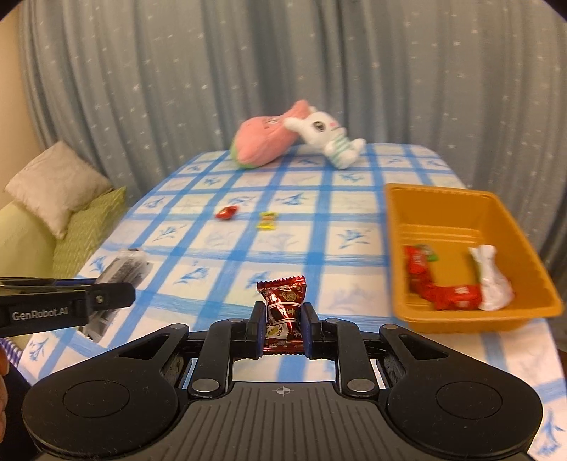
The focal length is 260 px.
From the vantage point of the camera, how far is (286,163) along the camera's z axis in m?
0.691

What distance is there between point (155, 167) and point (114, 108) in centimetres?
36.7

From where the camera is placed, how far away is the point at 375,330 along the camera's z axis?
0.275 meters

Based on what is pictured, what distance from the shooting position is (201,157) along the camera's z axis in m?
0.860

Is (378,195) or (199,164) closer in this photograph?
(378,195)

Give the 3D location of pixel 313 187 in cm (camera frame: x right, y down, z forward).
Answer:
(6.7, -12.4, 55.6)

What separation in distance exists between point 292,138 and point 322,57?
0.973 ft

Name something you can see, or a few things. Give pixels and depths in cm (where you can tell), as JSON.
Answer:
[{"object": "white wrapper", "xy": [491, 277], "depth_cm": 26.4}, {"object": "dark red candy wrapper", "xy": [284, 301], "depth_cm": 13.9}, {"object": "beige pillow", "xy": [57, 181]}]

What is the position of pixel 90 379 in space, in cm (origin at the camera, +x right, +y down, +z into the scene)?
(-4.9, 3.5, 4.9)

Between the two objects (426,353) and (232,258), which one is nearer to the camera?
(426,353)

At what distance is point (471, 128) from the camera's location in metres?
0.662

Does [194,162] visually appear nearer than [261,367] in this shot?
No

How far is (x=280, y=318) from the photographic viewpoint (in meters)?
0.133

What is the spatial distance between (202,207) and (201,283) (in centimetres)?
23.0

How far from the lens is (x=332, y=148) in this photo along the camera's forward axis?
577mm

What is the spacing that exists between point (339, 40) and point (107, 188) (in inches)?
46.90

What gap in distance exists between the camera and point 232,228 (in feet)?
1.560

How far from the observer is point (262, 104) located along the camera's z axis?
83.1 centimetres
